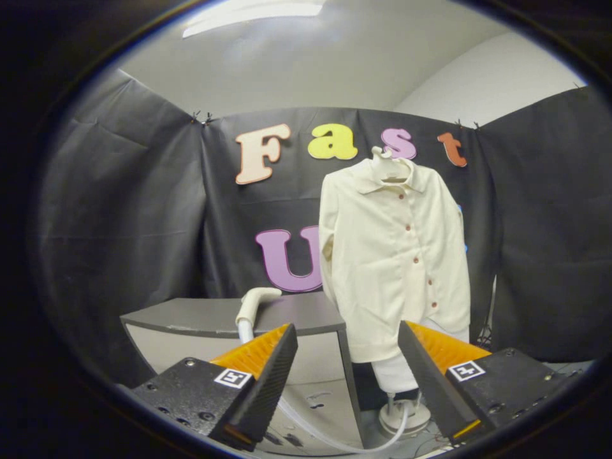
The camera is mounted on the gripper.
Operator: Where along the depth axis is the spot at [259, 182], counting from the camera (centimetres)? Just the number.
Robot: 89.4
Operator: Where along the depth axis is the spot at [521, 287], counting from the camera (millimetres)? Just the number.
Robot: 625
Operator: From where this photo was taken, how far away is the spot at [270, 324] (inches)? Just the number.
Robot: 13.5
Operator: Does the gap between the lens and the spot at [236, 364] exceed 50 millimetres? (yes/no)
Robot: Yes
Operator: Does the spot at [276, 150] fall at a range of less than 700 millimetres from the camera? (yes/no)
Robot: No
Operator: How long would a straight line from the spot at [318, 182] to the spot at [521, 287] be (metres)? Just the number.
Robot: 1.282
